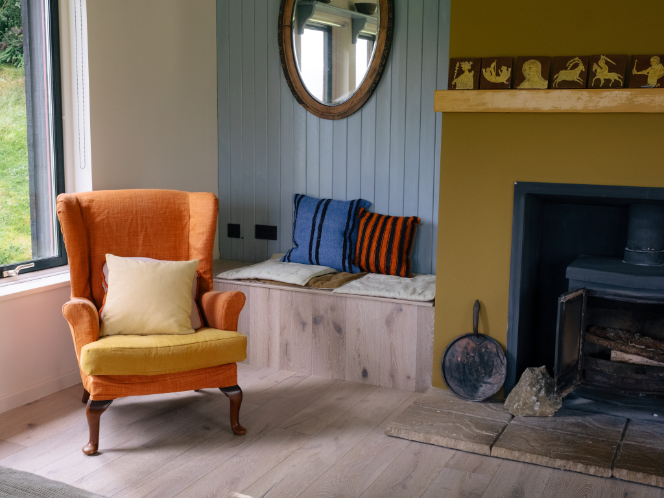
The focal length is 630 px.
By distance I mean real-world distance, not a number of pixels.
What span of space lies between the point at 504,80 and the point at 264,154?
1687mm

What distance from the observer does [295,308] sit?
3.22 m

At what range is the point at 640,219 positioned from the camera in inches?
100

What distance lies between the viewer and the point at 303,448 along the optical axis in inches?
94.6

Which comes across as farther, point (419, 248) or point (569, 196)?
point (419, 248)

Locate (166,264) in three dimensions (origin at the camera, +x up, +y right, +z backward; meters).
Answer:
(-0.07, -0.70, -2.66)

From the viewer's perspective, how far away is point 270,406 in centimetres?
281

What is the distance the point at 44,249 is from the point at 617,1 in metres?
2.75

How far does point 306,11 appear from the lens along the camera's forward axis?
3.57 meters

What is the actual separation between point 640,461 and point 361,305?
1.36 meters

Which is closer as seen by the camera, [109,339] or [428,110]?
[109,339]

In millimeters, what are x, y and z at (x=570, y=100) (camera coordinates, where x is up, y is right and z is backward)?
(584, 940, -2479)

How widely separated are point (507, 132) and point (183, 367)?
5.31ft

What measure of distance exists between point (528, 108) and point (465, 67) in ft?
1.06

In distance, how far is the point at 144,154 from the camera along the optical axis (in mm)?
3404

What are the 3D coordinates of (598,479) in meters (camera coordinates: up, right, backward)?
(-0.80, 0.92, -2.17)

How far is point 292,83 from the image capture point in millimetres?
3648

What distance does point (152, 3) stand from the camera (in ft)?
11.1

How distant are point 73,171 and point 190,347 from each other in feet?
4.22

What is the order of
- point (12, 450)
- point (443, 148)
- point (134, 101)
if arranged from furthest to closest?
point (134, 101) → point (443, 148) → point (12, 450)

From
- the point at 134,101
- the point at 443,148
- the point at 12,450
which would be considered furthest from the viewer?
the point at 134,101

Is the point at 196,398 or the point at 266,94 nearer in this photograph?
the point at 196,398

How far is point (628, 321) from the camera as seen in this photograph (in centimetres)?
263
